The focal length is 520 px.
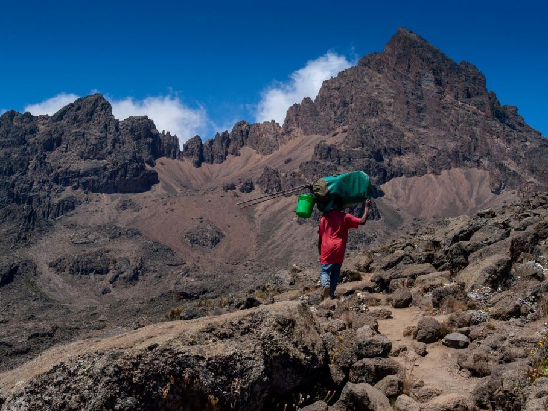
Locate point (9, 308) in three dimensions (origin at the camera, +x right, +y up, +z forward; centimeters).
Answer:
(-1919, -745, 3738)

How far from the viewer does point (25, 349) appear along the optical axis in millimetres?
17291

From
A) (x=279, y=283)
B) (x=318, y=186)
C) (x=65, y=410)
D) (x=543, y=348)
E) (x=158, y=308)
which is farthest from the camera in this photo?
(x=158, y=308)

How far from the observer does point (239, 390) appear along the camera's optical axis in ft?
15.3

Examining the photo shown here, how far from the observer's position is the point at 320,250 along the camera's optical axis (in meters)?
10.6

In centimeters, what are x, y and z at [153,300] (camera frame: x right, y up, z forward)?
(-832, -659, 3581)

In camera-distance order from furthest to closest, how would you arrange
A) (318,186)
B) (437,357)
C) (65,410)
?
(318,186), (437,357), (65,410)

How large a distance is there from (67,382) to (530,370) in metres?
4.14

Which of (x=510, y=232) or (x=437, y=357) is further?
(x=510, y=232)

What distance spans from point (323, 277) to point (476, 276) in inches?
113

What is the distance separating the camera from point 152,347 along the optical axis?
460 cm

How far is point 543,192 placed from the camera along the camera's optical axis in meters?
22.9

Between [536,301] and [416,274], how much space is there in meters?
4.22

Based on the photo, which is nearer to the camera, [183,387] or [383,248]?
[183,387]

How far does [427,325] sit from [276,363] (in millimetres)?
2963

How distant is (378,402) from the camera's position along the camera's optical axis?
4.89m

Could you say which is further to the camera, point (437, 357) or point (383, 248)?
point (383, 248)

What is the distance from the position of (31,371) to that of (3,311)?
85.7ft

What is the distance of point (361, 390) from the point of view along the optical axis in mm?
4923

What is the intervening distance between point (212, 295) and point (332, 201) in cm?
1870

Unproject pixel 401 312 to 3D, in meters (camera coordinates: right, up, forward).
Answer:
(2.24, -1.88, 9.22)

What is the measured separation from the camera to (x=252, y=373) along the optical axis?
4759 millimetres

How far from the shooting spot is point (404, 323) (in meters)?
8.34
